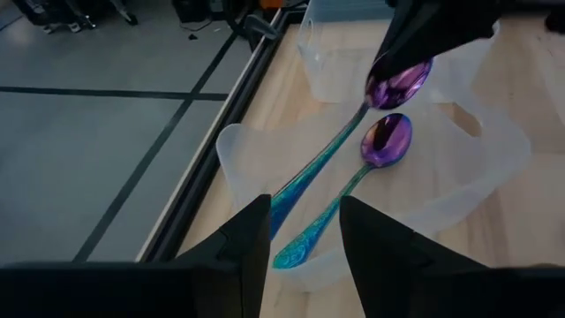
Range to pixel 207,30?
approx. 254.4 centimeters

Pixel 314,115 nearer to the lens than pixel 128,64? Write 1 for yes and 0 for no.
1

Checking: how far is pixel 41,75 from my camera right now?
approx. 259.6 centimeters

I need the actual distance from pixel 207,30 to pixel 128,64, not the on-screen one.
approx. 73.4 centimeters

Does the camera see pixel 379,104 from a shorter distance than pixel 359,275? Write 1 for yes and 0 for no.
0

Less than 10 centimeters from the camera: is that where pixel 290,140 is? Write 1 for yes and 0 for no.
0

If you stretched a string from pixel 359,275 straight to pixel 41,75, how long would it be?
approx. 347.6 centimeters

